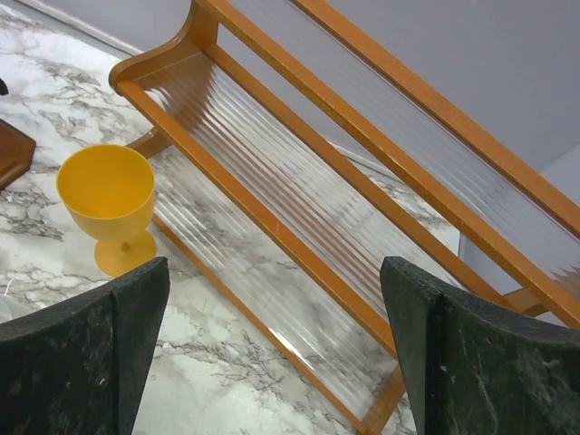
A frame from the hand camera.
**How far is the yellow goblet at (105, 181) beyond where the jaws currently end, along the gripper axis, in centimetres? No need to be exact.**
about 19 centimetres

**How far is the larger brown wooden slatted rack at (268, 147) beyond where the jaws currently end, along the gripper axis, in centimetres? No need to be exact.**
about 36 centimetres

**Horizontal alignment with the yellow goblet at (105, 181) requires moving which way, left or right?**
left

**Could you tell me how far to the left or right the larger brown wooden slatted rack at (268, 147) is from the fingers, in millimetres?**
left 23 millimetres

